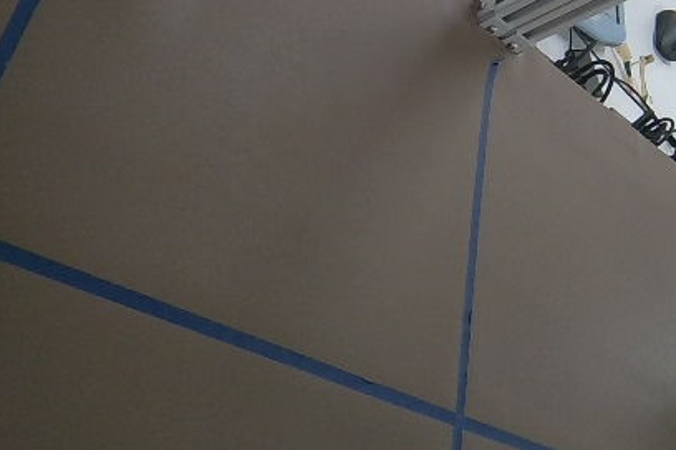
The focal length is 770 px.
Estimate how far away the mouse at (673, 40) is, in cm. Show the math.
True size ≈ 8.8 cm
Endpoints: (673, 10), (673, 60)
Size in the image = 60 - 10 = 50 px
Depth = focal length * true size / size in the image = 770 * 8.8 / 50 = 135.5 cm
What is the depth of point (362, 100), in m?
0.62
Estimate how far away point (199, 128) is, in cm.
51.3
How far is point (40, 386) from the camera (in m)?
0.40
